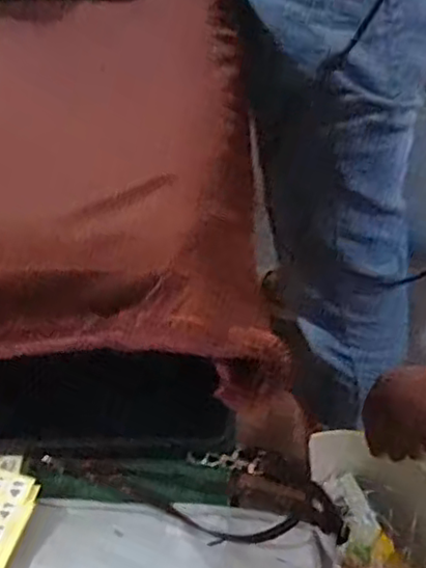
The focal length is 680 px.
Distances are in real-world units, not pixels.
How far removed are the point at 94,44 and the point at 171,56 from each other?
0.061 metres

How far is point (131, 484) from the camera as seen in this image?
39.9 centimetres

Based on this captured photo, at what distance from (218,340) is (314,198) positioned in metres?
0.416

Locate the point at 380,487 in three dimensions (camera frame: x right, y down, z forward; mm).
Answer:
(224, 270, 886)

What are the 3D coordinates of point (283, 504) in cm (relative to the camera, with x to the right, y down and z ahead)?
(4.2, 13.0, 39.2)

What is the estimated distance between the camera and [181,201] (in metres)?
0.424

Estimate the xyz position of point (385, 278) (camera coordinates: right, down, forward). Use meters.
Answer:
(0.202, -0.002, 0.830)

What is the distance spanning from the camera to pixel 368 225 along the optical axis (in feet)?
2.531

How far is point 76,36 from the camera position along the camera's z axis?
22.09 inches

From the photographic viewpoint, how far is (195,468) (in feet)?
1.320

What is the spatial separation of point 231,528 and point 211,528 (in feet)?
0.038

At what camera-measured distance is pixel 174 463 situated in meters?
0.403

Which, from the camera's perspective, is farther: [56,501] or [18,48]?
[18,48]

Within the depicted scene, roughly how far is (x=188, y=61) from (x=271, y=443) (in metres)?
0.294

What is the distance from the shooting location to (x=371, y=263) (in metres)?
0.813

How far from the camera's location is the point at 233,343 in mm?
373

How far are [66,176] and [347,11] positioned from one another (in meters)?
0.278

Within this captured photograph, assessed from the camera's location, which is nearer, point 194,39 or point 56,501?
point 56,501

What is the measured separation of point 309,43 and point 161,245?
0.289 meters

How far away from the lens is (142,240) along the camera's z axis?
40.7 centimetres
